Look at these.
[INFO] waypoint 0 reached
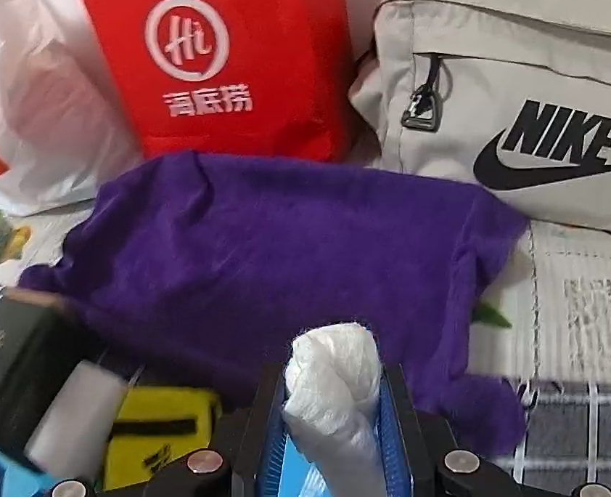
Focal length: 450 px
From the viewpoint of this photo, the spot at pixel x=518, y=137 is 0.301 metres away.
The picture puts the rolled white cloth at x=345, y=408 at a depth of 0.098 metres.
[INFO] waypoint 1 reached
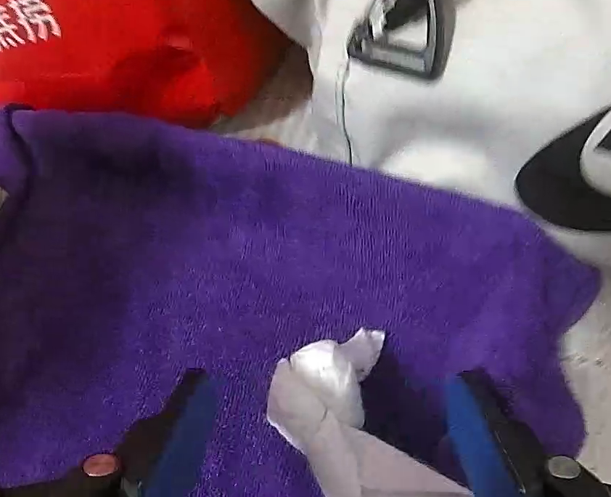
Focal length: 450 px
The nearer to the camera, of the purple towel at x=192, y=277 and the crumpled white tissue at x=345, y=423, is the crumpled white tissue.
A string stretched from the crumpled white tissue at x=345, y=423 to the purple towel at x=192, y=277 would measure 0.088 metres.
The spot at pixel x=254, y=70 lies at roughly 0.219 metres from the camera.
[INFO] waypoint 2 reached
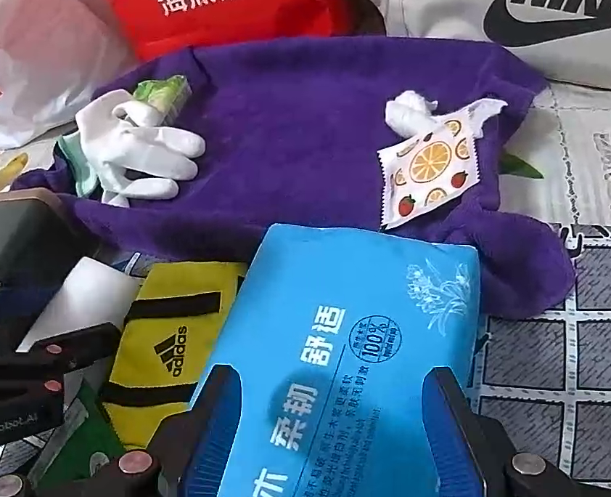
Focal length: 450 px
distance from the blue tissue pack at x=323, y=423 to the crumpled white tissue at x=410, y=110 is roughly 0.210 metres
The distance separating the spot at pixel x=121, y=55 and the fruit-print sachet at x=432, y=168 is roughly 0.396 metres.
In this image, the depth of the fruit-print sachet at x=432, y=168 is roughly 0.230 metres.
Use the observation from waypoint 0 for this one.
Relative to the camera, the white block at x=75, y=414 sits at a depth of 0.247 metres.
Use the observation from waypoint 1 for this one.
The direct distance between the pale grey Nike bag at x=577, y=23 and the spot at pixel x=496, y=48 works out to 0.026 metres.
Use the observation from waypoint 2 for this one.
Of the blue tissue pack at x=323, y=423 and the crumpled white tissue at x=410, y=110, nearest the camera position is the blue tissue pack.
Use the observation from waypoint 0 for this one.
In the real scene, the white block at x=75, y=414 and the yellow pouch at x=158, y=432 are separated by 0.061 metres, point to point.
